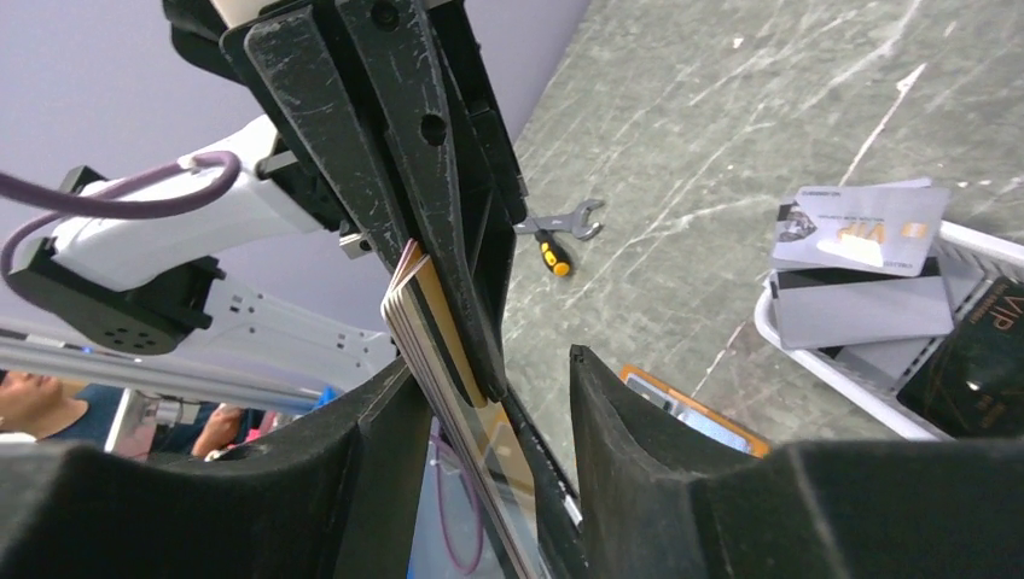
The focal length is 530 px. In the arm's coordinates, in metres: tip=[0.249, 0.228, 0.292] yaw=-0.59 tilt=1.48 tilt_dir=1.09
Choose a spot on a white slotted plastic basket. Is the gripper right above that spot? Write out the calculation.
White slotted plastic basket: at (965, 244)
Spot straight below the gripper: (501, 352)
Offset right in the picture: about 0.084 m
Offset up in the picture: about 0.099 m
Picture right, in the arm's axes = (cos(yaw), sin(yaw)) = (cos(-0.59), sin(-0.59)) = (0.831, -0.556)
Picture up, in the arm's axes = (-sin(yaw), cos(yaw)) = (0.556, 0.831)
Move = offset right * picture right + offset up * picture up = 0.084 * (0.831, -0.556) + 0.099 * (0.556, 0.831) = (0.125, 0.036) m
New position = tip + move = (0.249, 0.228) + (0.125, 0.036) = (0.374, 0.264) m
Length of the move = sqrt(0.125^2 + 0.036^2) = 0.130 m
Lined up (within 0.02 m)? 0.130 >= 0.02, so no
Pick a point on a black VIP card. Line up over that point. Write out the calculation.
Black VIP card: at (965, 389)
Spot straight below the gripper: (501, 352)
Offset right in the picture: about 0.051 m
Offset up in the picture: about 0.037 m (measured parallel to the ground, though from here the point appears below the landing spot)
Picture right, in the arm's axes = (cos(yaw), sin(yaw)) = (cos(-0.59), sin(-0.59)) = (0.831, -0.556)
Picture up, in the arm's axes = (-sin(yaw), cos(yaw)) = (0.556, 0.831)
Move = offset right * picture right + offset up * picture up = 0.051 * (0.831, -0.556) + 0.037 * (0.556, 0.831) = (0.063, 0.002) m
New position = tip + move = (0.249, 0.228) + (0.063, 0.002) = (0.312, 0.230) m
Length of the move = sqrt(0.063^2 + 0.002^2) = 0.063 m
Already lined up (within 0.02 m)? 0.063 >= 0.02, so no
